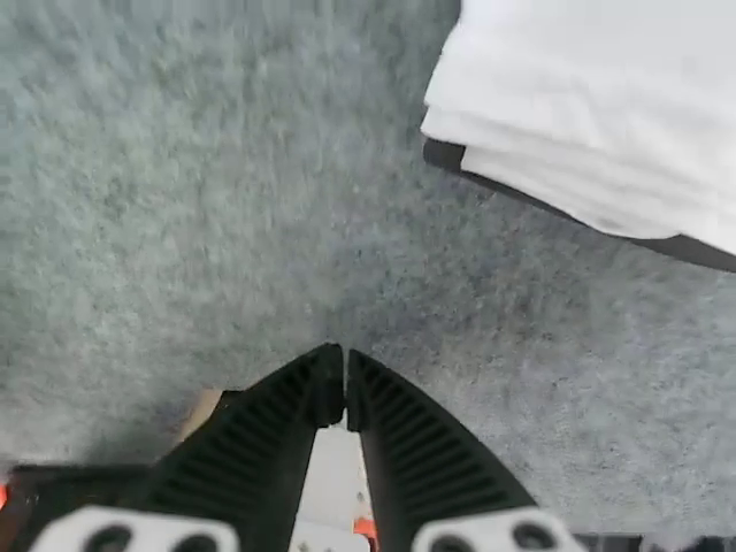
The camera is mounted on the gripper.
> Give me the range from the camera to pixel (419, 252). (Unit: inches)
The depth is 8.0 in.
> Give me the range from the camera to pixel (671, 154). (Unit: inches)
The depth is 4.9 in.
> Give me the range from the camera to pixel (214, 392). (Unit: inches)
The depth is 9.6 in.
